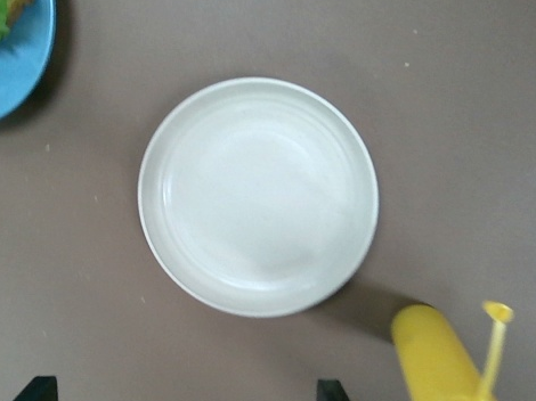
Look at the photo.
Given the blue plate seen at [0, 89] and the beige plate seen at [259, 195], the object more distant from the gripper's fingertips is the blue plate.
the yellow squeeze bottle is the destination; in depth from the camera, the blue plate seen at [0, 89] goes closer
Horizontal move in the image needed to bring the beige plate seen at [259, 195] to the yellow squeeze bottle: right.
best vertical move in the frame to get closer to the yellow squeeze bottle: down
